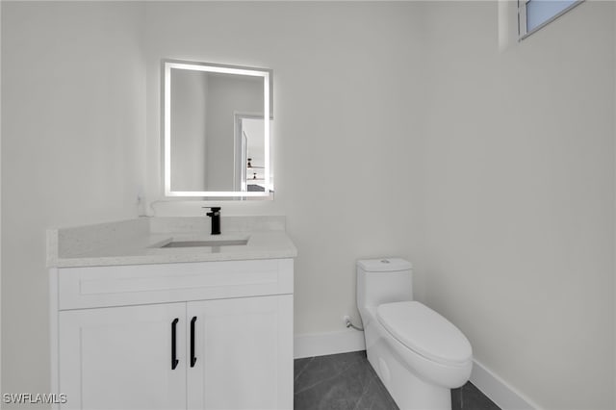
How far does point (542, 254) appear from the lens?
1115 mm

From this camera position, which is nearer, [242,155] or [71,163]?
[71,163]

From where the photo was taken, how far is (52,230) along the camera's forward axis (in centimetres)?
84

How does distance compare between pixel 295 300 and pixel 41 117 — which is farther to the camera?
pixel 295 300

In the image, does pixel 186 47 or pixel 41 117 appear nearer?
pixel 41 117

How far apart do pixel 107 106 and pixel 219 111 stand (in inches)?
24.1

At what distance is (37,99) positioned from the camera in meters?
0.86

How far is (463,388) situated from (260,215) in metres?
1.54

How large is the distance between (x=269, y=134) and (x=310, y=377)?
1527mm

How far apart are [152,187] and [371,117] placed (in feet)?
4.95

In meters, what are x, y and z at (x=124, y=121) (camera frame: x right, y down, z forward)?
(-0.94, -0.43, 1.30)

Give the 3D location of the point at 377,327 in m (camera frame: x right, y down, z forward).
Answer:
(0.39, 0.68, 1.39)

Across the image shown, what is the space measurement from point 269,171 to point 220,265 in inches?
31.9

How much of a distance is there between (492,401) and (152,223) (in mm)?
2098

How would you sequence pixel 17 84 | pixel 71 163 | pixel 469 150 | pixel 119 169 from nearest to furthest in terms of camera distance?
pixel 17 84, pixel 71 163, pixel 119 169, pixel 469 150

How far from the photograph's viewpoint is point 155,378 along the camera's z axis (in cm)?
93

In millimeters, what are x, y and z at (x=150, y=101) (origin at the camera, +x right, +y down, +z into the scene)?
(-962, -633, 1538)

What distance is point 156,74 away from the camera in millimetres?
1532

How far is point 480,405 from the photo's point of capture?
128cm

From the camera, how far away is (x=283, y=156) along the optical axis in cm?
166

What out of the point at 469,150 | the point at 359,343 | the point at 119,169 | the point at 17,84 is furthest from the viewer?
the point at 359,343

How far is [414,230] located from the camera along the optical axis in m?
1.86

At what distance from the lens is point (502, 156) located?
129 centimetres
